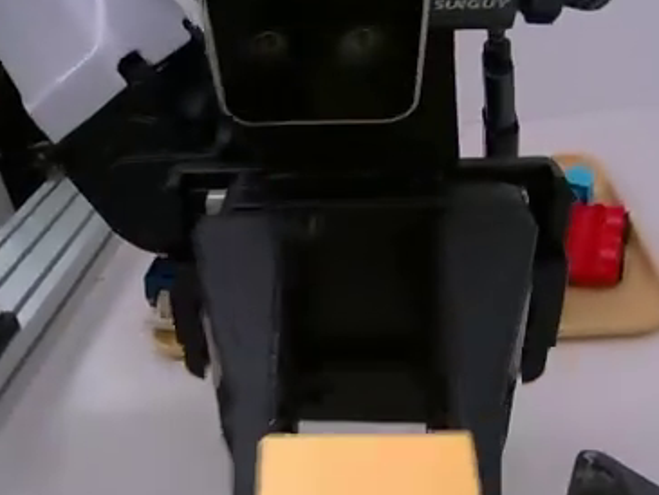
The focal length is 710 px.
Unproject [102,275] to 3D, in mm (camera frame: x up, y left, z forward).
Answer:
(-27, 220, 667)

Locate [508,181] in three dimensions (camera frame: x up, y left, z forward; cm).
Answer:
(1.6, -4.4, 18.1)

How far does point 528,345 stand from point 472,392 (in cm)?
7.1

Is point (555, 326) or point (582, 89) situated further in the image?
point (582, 89)

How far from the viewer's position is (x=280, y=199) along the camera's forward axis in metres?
0.168

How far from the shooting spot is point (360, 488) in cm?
10.4

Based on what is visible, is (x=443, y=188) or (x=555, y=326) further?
(x=555, y=326)

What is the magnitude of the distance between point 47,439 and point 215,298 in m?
0.393

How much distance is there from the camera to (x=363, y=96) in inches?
5.85

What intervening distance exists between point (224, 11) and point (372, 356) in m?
0.097

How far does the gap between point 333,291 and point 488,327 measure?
0.047 m

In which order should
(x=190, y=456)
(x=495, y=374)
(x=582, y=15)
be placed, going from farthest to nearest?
1. (x=582, y=15)
2. (x=190, y=456)
3. (x=495, y=374)

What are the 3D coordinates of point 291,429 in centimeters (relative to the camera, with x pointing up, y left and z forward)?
(-3.6, 0.8, 14.1)

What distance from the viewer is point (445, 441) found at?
108 mm

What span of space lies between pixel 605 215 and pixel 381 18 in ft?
1.531

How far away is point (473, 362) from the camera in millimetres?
137

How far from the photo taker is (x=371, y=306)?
0.180 metres

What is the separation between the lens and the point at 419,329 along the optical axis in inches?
7.20

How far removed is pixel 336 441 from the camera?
108 millimetres

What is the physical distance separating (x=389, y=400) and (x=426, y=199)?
5.9 centimetres

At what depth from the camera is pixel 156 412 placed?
0.488 metres

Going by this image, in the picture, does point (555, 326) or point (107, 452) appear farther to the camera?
point (107, 452)

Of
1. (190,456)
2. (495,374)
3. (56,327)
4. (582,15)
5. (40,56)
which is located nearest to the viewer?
(495,374)
